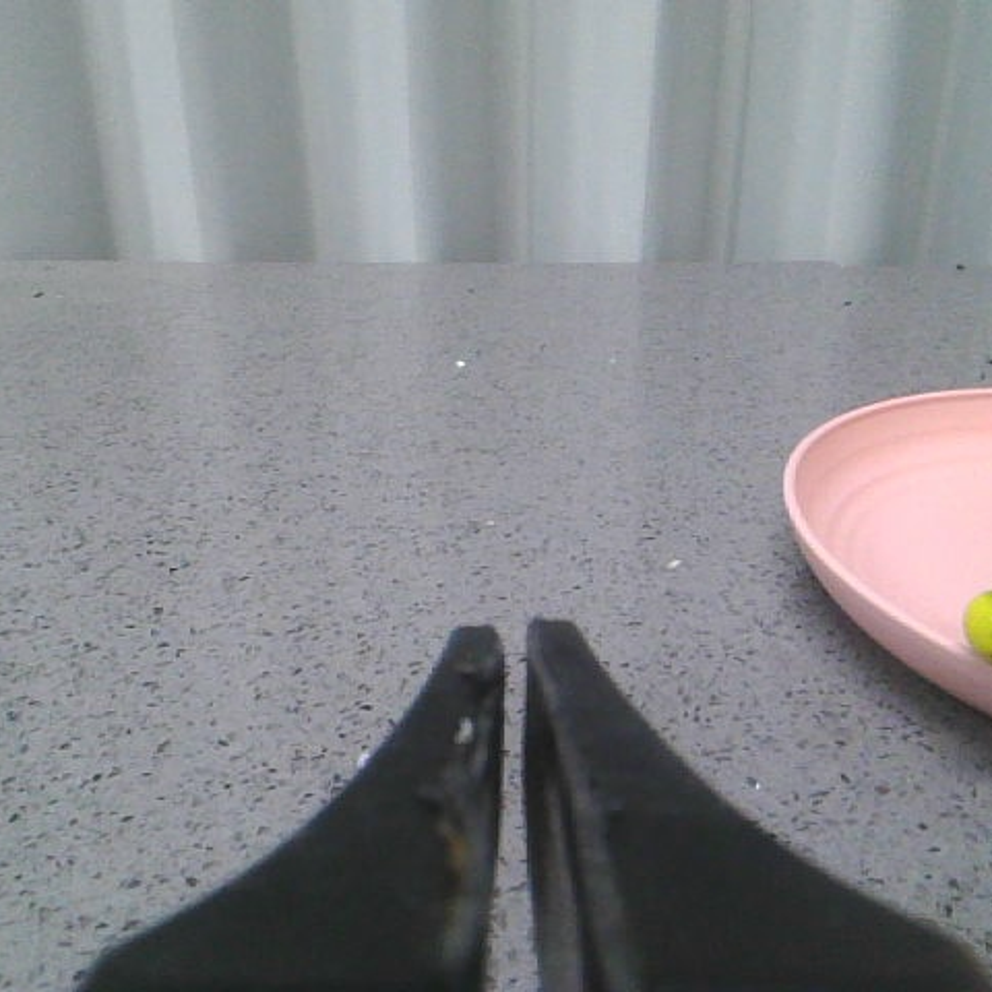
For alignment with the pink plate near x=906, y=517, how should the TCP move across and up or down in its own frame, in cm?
Go 13.0 cm right and 6.2 cm down.
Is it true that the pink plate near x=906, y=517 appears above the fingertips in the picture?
Yes.
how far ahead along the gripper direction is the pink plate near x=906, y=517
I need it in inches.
I'd say 8.0 in.
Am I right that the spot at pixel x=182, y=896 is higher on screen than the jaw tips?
No.
